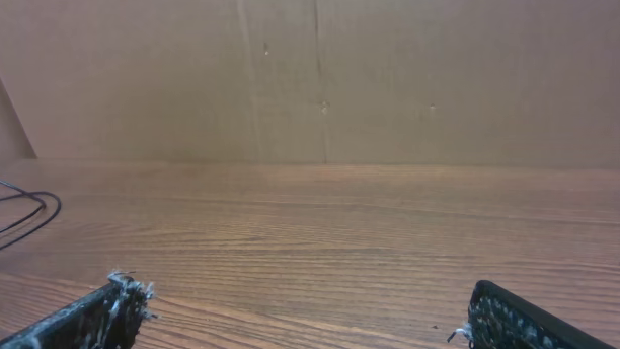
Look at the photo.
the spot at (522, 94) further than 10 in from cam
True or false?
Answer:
True.
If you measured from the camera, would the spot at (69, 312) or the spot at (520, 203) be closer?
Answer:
The spot at (69, 312).
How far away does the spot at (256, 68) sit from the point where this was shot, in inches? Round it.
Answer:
Approximately 24 in.
